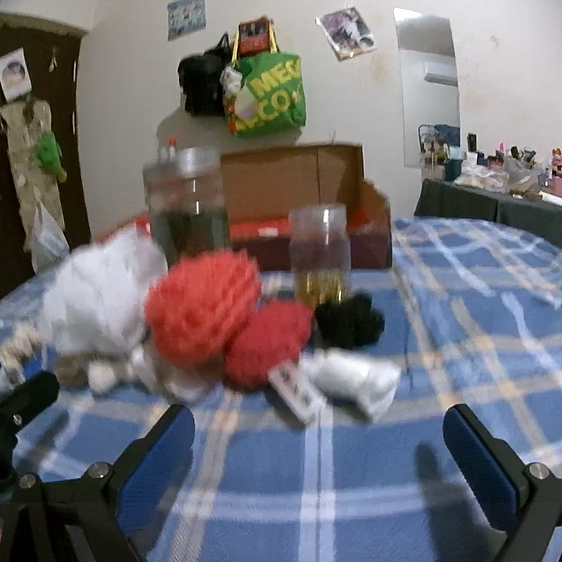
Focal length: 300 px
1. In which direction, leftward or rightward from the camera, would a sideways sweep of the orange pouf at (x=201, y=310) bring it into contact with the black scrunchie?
rightward
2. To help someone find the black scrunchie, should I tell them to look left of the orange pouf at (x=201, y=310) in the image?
no
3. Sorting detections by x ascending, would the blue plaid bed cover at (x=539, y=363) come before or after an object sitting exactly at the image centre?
after
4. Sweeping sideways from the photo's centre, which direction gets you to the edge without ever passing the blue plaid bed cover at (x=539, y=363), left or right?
left
